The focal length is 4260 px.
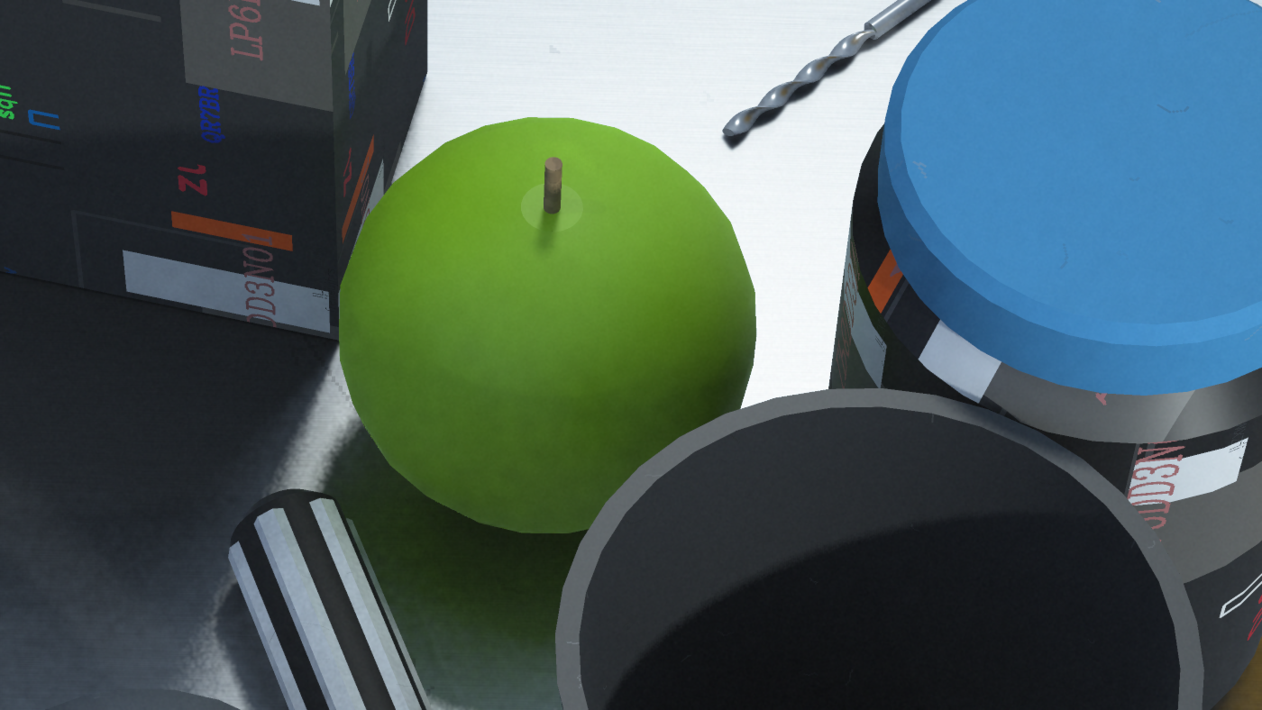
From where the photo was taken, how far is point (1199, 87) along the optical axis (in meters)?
0.572

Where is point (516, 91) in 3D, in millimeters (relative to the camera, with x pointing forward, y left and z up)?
(707, 19, 44)

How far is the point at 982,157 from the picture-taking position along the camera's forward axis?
0.563 meters

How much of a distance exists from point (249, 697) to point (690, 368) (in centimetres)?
8.3

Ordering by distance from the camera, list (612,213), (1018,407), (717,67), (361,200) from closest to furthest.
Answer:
1. (1018,407)
2. (612,213)
3. (361,200)
4. (717,67)

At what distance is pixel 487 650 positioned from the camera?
64.3cm

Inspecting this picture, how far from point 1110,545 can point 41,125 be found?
188 millimetres

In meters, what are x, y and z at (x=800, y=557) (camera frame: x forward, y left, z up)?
(0.579, -0.023, -0.027)

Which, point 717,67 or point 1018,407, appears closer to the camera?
point 1018,407

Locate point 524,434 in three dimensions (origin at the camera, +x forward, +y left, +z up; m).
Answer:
(0.616, 0.015, -0.012)

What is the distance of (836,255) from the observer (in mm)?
689

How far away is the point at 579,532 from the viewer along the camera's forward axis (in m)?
0.656

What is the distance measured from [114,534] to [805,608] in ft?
0.401

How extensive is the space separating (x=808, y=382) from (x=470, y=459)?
0.075m

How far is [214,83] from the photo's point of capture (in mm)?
629

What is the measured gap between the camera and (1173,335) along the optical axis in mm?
549

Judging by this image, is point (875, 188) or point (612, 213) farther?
point (612, 213)

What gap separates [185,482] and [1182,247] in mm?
178

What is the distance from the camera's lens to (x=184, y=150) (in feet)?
2.112

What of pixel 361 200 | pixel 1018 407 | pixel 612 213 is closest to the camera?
pixel 1018 407

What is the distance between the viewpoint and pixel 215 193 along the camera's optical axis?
65.1cm

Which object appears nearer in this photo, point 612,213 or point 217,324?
point 612,213

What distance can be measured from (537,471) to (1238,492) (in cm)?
10.4
